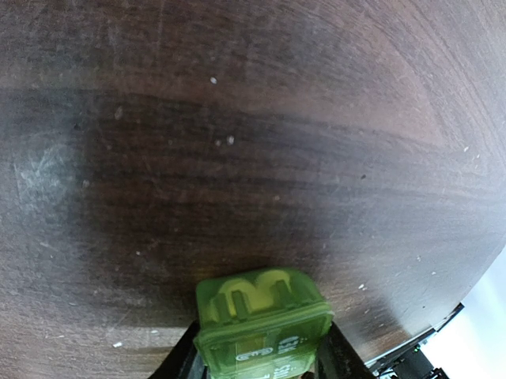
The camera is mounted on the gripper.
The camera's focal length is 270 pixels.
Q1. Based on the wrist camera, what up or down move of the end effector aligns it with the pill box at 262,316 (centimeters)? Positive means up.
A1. 2.6

